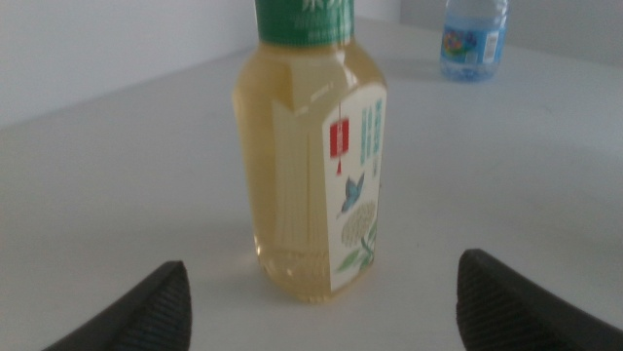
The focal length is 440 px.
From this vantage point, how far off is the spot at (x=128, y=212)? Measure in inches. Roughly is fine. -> 13 in
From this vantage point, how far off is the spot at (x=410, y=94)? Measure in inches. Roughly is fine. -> 19 in
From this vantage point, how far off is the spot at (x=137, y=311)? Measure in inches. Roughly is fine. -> 4 in
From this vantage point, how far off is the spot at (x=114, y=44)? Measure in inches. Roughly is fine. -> 20 in
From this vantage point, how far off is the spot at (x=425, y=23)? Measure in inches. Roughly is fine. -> 33 in
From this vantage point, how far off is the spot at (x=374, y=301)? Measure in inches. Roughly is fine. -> 10 in
